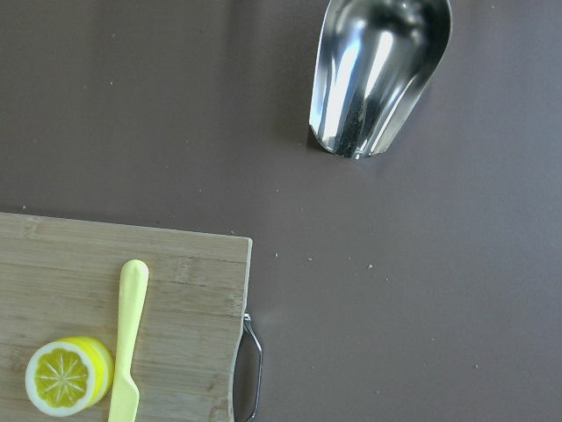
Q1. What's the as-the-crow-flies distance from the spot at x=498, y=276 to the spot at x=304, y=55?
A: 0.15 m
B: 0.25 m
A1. B: 0.25 m

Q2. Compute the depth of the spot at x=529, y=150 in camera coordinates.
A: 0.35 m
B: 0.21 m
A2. A: 0.35 m

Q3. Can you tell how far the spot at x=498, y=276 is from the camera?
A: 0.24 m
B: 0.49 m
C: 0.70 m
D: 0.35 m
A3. D: 0.35 m

